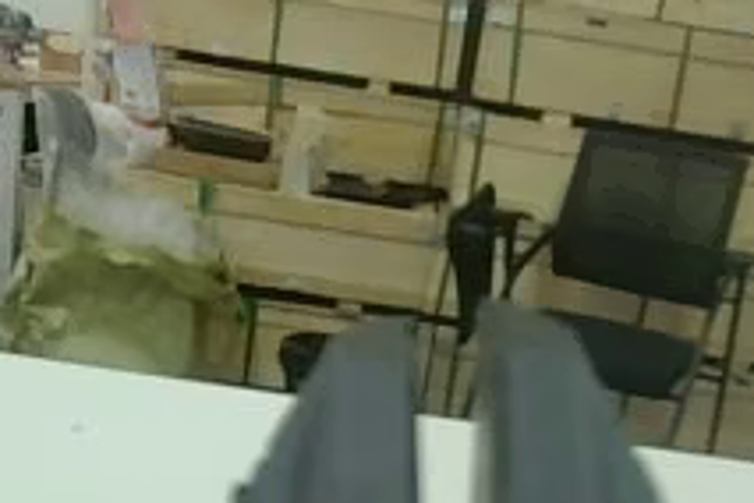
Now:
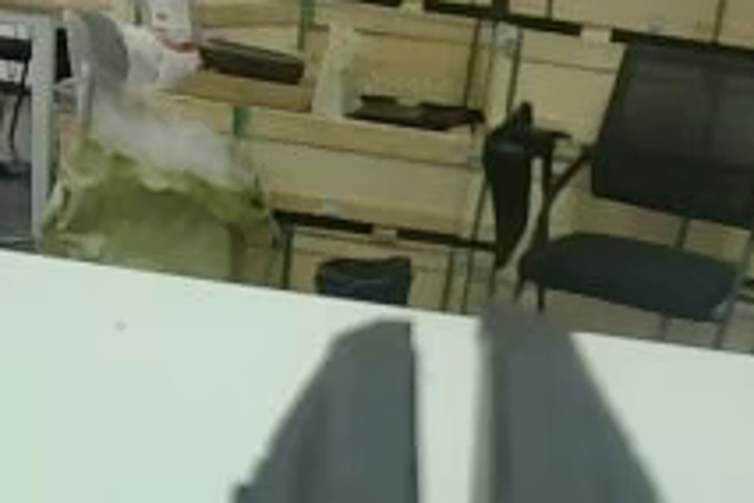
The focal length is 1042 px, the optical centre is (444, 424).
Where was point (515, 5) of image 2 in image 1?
[478, 90]
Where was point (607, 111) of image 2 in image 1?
[568, 193]
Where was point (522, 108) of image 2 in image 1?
[485, 188]
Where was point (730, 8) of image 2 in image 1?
[686, 97]
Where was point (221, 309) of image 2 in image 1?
[176, 400]
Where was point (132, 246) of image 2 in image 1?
[95, 319]
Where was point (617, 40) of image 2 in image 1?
[577, 125]
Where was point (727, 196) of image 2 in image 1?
[684, 276]
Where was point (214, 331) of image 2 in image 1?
[171, 429]
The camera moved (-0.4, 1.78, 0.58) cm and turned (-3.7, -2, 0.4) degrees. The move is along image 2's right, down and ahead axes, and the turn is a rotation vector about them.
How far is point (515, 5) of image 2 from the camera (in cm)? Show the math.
Match in image 1: (478, 90)
Lens distortion: small
With the camera's turn undone = (478, 90) rotated by (3.7, 2, -0.4) degrees = (513, 13)
Parallax in y = 13 − 5 = 8 px, too small to triangulate
Estimated depth ≈ 265.6 cm
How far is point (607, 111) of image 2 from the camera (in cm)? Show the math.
Match in image 1: (568, 193)
Lens distortion: small
With the camera's turn undone = (568, 193) rotated by (3.7, 2, -0.4) degrees = (606, 119)
Parallax in y = 119 − 111 = 8 px, too small to triangulate
Estimated depth ≈ 253.4 cm
